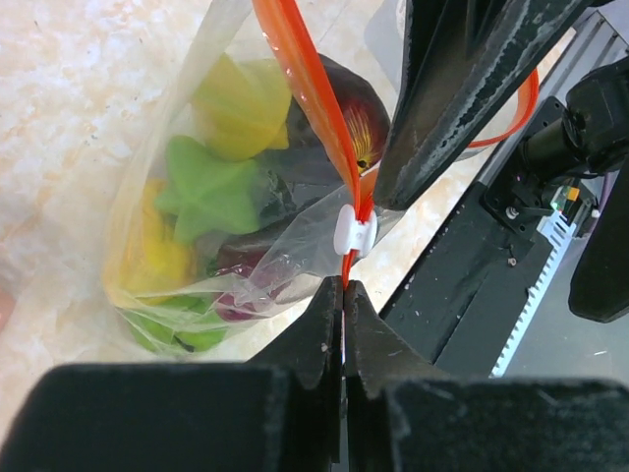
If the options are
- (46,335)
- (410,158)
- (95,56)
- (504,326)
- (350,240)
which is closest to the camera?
(410,158)

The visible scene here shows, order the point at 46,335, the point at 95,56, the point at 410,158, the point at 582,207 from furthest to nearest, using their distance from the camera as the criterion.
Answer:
1. the point at 582,207
2. the point at 95,56
3. the point at 46,335
4. the point at 410,158

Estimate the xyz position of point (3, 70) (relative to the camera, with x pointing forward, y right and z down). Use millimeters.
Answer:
(326, -229, -122)

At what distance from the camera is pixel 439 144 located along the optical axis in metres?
0.082

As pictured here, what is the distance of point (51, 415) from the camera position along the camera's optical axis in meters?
0.033

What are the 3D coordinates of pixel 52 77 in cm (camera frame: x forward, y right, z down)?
(33.6, -20.0, -12.2)

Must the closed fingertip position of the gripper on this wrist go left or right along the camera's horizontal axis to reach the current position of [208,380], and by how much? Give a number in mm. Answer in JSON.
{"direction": "left", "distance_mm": 18}

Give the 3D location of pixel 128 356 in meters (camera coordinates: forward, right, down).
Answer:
(0.305, -0.130, 0.084)

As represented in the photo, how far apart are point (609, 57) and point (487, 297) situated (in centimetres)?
44.0

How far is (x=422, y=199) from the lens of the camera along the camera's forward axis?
416 mm

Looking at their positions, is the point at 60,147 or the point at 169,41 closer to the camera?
the point at 60,147

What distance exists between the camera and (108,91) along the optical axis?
0.346m

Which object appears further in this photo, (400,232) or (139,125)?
(400,232)

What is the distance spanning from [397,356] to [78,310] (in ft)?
0.938

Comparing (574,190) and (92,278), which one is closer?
(92,278)

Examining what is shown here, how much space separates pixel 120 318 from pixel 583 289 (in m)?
0.292

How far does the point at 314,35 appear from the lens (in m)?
0.423

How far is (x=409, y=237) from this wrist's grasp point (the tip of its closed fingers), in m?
0.265

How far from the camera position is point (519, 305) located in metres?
0.413

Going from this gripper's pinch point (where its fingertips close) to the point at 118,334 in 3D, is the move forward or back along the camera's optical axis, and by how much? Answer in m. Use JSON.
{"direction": "forward", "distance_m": 0.157}

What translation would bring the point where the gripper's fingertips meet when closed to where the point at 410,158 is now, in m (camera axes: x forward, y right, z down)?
(-0.062, 0.010, -0.035)

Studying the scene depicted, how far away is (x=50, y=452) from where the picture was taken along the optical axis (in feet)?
0.102

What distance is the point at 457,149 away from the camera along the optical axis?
0.082m

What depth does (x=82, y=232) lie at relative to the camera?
1.034ft

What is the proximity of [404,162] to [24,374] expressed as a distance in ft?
0.993

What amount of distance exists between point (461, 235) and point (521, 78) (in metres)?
0.363

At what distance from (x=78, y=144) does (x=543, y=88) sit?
0.515 meters
